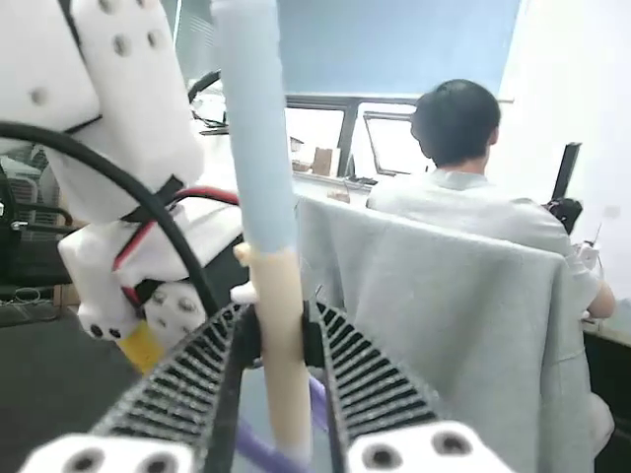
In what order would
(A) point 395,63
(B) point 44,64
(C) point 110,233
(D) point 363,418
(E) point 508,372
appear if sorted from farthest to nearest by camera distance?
(A) point 395,63, (E) point 508,372, (C) point 110,233, (B) point 44,64, (D) point 363,418

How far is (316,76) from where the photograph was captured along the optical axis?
8.355ft

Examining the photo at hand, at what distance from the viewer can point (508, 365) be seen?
0.535m

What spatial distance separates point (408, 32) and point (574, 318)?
2053 mm

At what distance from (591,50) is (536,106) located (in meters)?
0.281

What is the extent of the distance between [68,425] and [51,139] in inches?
15.64

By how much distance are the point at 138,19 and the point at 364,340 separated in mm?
110

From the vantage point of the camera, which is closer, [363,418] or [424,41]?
[363,418]

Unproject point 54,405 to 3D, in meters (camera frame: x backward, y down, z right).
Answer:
(-0.445, 0.173, -0.253)

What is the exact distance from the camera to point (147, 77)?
13.5 centimetres

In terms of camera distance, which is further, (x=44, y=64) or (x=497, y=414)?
(x=497, y=414)

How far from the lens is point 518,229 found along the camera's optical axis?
0.648 metres

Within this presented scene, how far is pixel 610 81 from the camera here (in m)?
1.757

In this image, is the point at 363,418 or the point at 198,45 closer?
the point at 363,418

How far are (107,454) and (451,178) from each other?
78.1 centimetres

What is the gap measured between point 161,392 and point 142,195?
69 mm

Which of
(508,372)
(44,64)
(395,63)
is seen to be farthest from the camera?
(395,63)

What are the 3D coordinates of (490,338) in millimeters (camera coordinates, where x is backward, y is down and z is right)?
(-548, 131, 222)

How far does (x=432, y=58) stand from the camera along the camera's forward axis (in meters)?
2.185

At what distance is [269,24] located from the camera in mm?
88

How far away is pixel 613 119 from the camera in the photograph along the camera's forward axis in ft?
5.739

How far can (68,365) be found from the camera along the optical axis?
51.9 cm

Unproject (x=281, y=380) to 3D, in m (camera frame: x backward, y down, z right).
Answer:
(-0.129, 0.043, -0.008)
